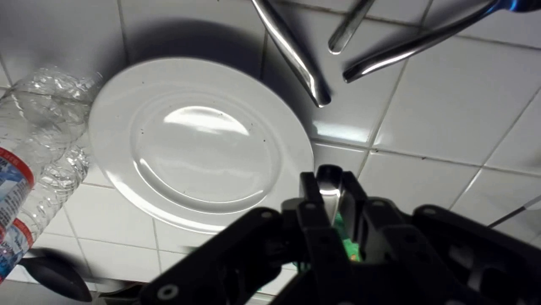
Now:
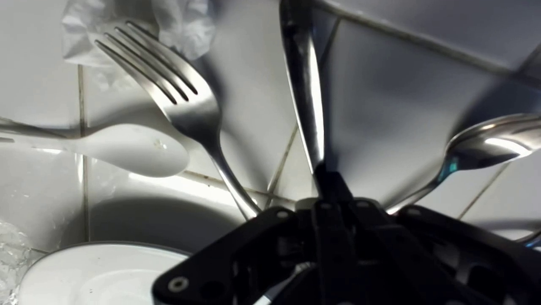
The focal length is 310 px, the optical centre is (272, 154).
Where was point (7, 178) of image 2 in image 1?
[65, 28]
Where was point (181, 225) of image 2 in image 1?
[205, 50]
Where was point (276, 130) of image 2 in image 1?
out of view
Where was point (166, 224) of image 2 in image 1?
[193, 52]
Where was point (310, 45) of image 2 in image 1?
out of view
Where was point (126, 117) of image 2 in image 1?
out of view
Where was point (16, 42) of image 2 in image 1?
out of view
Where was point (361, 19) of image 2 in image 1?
out of view
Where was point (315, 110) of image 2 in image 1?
out of view
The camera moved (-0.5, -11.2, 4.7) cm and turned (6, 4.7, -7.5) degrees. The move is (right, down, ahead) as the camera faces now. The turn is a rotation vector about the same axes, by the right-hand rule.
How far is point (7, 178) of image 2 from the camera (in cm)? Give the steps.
Same point in image 1: (65, 28)
Lens distortion: small
With the camera's turn undone = (65, 28) rotated by (-6, -4.7, 7.5) degrees = (53, 31)
Shift in y = 31 − 178 = -147 px
Pixels from centre = 31 − 154 = -123 px
Depth = (focal length × move down − pixels from centre × move ahead) / shift = (310 × (-11.2) − (-123) × 4.7) / (-147) = (-3472 − (-578.1)) / (-147) = -2893.9 / (-147) = 19.7 cm
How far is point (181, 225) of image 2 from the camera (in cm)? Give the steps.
Same point in image 1: (205, 50)
Lens distortion: small
With the camera's turn undone = (205, 50) rotated by (-6, -4.7, 7.5) degrees = (192, 74)
Shift in y = 74 − 225 = -151 px
Pixels from centre = 74 − 154 = -80 px
Depth = (focal length × move down − pixels from centre × move ahead) / shift = (310 × (-11.2) − (-80) × 4.7) / (-151) = (-3472 − (-376)) / (-151) = -3096 / (-151) = 20.5 cm
